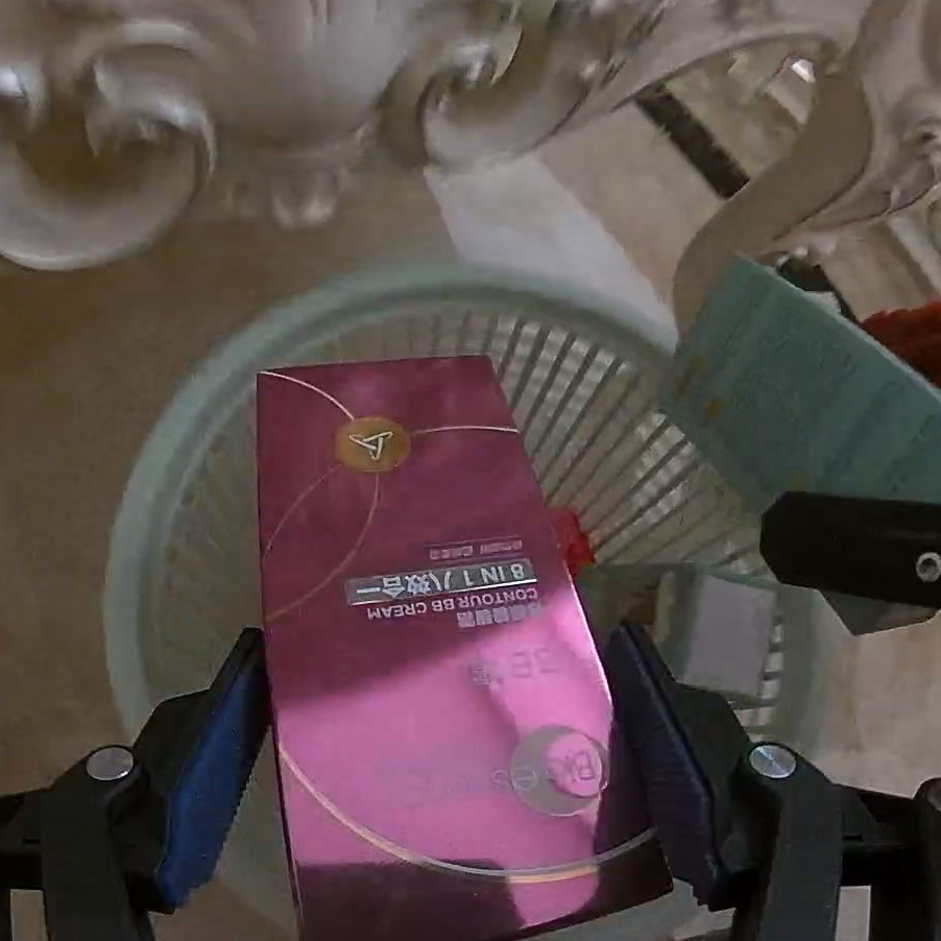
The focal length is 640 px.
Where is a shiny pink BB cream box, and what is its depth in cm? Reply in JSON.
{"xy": [431, 643], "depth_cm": 10.3}
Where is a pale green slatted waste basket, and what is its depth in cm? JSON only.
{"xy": [191, 455], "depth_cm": 20.4}
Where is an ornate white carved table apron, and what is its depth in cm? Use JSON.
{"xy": [191, 48], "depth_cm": 11.8}
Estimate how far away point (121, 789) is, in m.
0.068
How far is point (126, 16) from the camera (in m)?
0.102
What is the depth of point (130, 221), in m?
0.157
